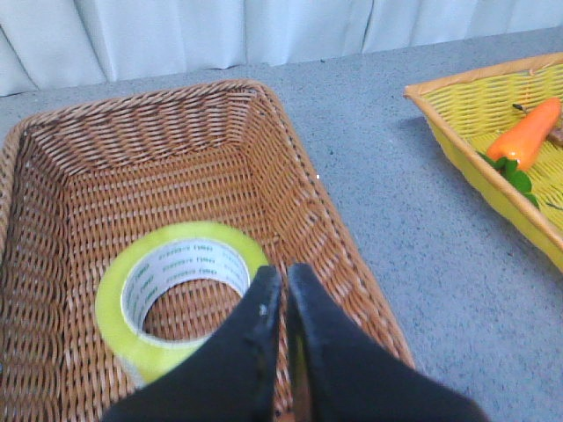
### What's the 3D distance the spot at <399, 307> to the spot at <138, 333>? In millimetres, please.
197

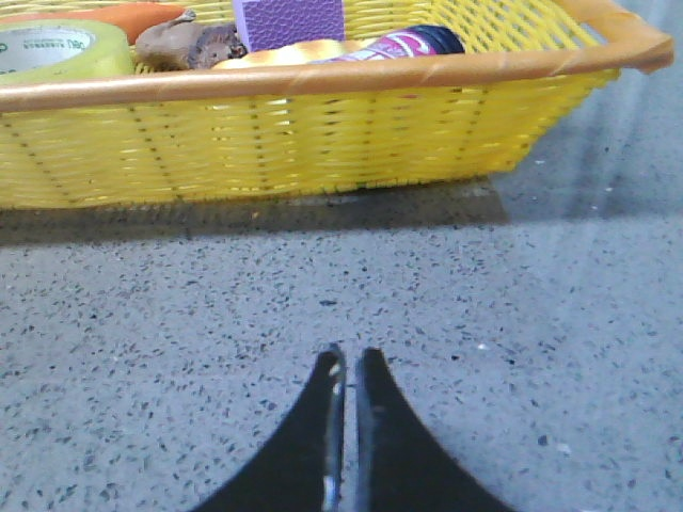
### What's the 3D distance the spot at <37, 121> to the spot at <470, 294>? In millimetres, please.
167

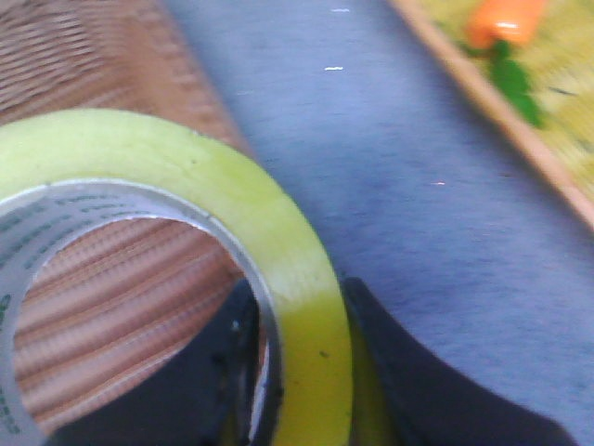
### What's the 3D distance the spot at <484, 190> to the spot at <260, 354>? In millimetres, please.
241

